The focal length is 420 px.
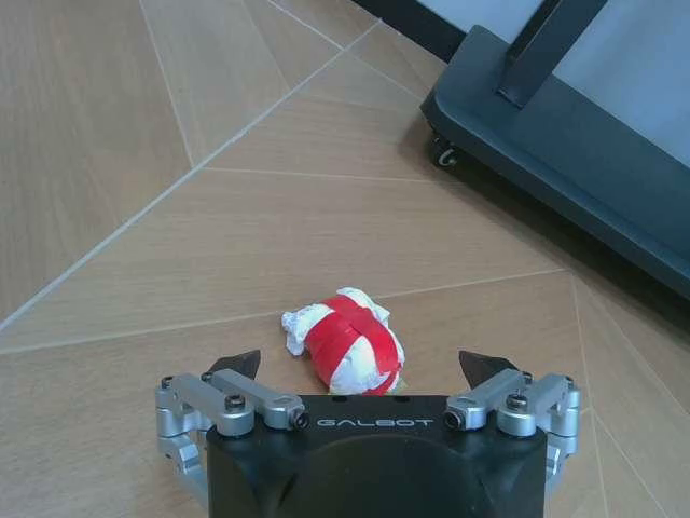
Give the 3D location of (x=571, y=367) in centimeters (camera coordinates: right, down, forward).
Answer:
(21.6, 9.9, 38.9)

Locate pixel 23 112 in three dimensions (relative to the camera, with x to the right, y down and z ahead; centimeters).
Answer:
(-22.1, -10.4, 29.0)

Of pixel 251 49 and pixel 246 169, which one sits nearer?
pixel 246 169

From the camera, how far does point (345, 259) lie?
1.134 ft

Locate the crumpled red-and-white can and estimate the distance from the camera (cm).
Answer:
(347, 341), 23.7 cm

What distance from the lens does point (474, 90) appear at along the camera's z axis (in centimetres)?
48.2

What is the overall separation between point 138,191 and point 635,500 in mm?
439

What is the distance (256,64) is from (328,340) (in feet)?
1.201

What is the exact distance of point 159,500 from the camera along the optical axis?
0.192 metres

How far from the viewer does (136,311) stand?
0.241m

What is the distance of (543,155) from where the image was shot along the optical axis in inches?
17.77

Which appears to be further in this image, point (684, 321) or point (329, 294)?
point (684, 321)

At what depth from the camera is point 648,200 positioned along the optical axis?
0.519m

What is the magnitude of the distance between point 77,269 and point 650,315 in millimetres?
615

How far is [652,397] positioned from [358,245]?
0.337 meters

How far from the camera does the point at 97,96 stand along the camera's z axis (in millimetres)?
331

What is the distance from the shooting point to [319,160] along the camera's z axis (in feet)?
1.359

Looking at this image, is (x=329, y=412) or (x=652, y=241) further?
(x=652, y=241)
